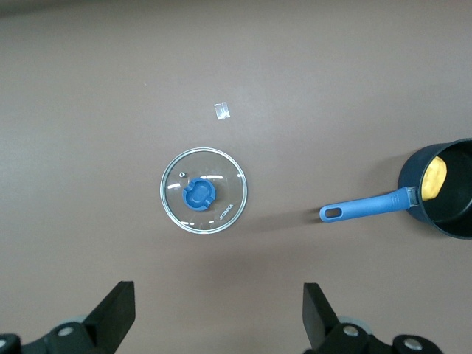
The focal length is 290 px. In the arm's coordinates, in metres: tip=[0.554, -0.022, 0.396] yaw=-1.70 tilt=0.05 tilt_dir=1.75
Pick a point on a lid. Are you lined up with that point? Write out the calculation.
Lid: at (203, 187)
Going straight down, the gripper lands at: (242, 191)
Error right in the image ≈ -0.070 m
Error up in the image ≈ 0.012 m
Image right, in the arm's axes = (cos(yaw), sin(yaw)) = (cos(-1.70), sin(-1.70)) = (-0.129, -0.992)
Image up, in the arm's axes = (-sin(yaw), cos(yaw)) = (0.992, -0.129)
Move = error right × image right + error up × image up = -0.070 × (-0.129, -0.992) + 0.012 × (0.992, -0.129) = (0.021, 0.068) m
New position = tip + move = (0.554, -0.022) + (0.021, 0.068) = (0.575, 0.046) m
Length of the move = √(0.021² + 0.068²) = 0.071 m
Lined up (within 0.02 m)? 0.071 ≥ 0.02, so no
